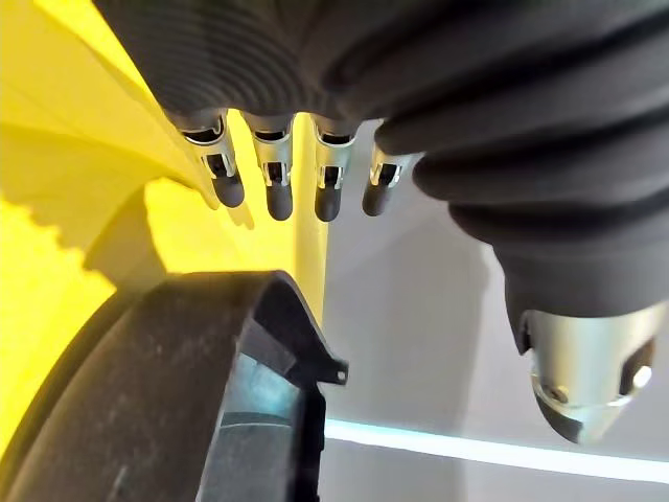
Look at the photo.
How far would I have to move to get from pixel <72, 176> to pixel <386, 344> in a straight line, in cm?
64.5 centimetres.
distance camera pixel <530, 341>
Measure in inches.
3.6 inches.
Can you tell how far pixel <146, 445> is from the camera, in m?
0.090 metres.
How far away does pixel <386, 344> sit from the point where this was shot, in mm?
688 millimetres.
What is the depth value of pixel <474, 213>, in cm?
7.9 centimetres.
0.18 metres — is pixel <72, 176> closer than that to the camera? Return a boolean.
True
